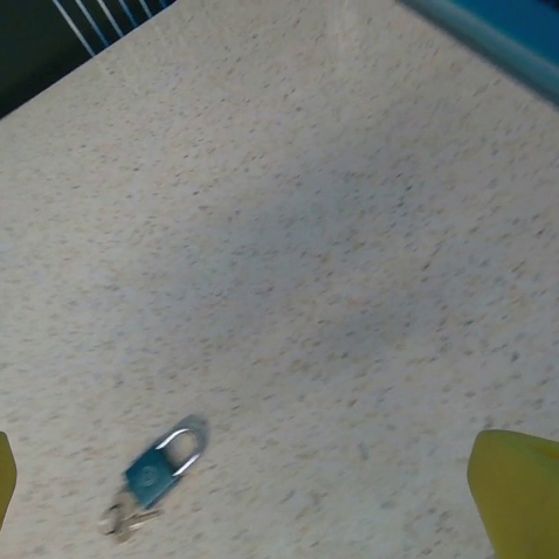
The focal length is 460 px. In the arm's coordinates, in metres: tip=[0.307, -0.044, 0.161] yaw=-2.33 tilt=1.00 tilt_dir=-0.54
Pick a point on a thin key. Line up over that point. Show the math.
Thin key: at (122, 519)
Where the gripper would land: (341, 503)
Offset right in the picture ≈ -0.120 m
Offset up in the picture ≈ -0.005 m
Picture right, in the arm's axes = (cos(yaw), sin(yaw)) = (cos(-2.33), sin(-2.33)) = (-0.688, -0.725)
Picture up, in the arm's axes = (-sin(yaw), cos(yaw)) = (0.725, -0.688)
Move = offset right · picture right + offset up · picture up = -0.120 · (-0.688, -0.725) + (-0.005) · (0.725, -0.688) = (0.079, 0.090) m
Target = tip + move = (0.307, -0.044) + (0.079, 0.090) = (0.386, 0.046) m
Distance to move = √(0.079² + 0.090²) = 0.120 m
Lined up before moving (within 0.02 m)? 0.120 ≥ 0.02, so no
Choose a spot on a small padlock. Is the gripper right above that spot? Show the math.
Small padlock: at (163, 466)
Where the gripper would land: (341, 503)
Offset right in the picture ≈ -0.094 m
Offset up in the picture ≈ 0.020 m
Picture right, in the arm's axes = (cos(yaw), sin(yaw)) = (cos(-2.33), sin(-2.33)) = (-0.688, -0.725)
Picture up, in the arm's axes = (-sin(yaw), cos(yaw)) = (0.725, -0.688)
Move = offset right · picture right + offset up · picture up = -0.094 · (-0.688, -0.725) + 0.020 · (0.725, -0.688) = (0.079, 0.054) m
Target = tip + move = (0.307, -0.044) + (0.079, 0.054) = (0.386, 0.010) m
Distance to move = √(0.079² + 0.054²) = 0.096 m
Lined up (within 0.02 m)? 0.096 ≥ 0.02, so no
